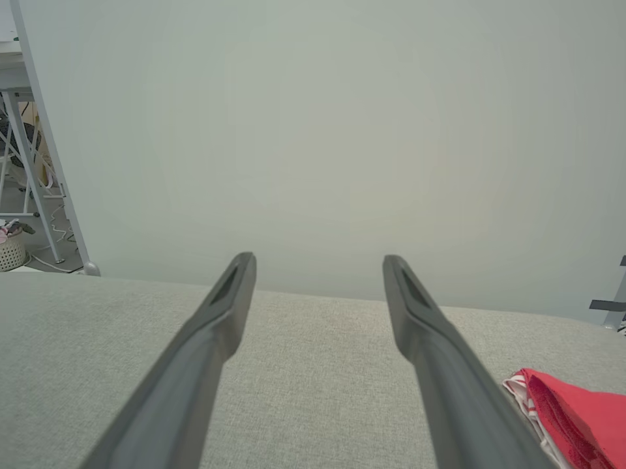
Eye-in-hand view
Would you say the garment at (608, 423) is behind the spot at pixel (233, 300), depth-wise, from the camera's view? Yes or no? Yes.
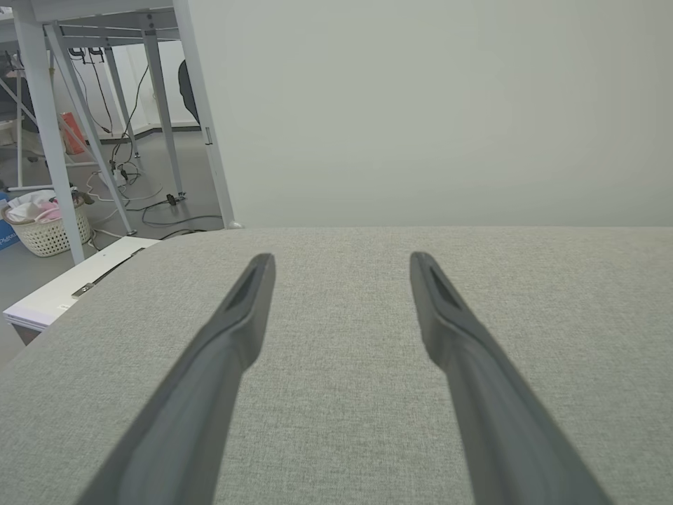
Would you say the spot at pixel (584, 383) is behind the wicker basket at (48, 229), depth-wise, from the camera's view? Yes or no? No.
